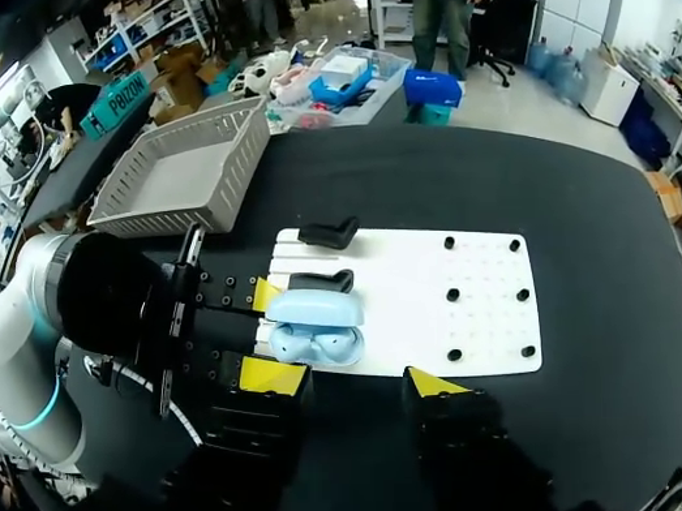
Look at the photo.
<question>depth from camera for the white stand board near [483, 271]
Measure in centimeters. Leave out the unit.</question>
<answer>26.6</answer>
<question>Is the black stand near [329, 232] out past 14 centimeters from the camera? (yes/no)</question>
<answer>Yes</answer>
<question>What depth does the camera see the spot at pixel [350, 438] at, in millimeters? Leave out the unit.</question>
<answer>219</answer>
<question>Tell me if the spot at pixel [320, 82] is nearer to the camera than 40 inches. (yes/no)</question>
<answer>Yes</answer>
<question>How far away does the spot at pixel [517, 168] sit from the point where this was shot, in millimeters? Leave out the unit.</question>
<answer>339</answer>
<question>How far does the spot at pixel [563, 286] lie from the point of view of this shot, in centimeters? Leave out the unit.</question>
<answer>24.7</answer>
